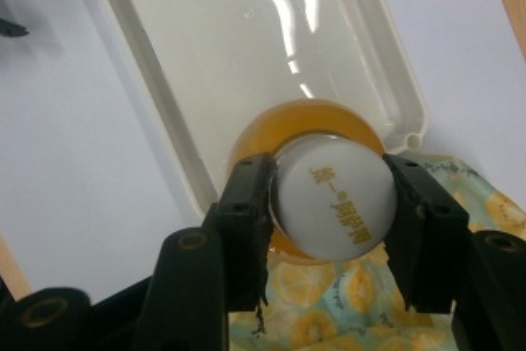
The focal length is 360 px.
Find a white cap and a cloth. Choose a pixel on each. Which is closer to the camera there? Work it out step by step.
White cap: at (335, 193), depth: about 9.2 cm
Cloth: at (340, 322), depth: about 32.5 cm
Comparison: 9.2 < 32.5
Answer: white cap
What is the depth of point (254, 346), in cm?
29.9
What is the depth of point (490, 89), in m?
0.355
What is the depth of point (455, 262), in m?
0.078
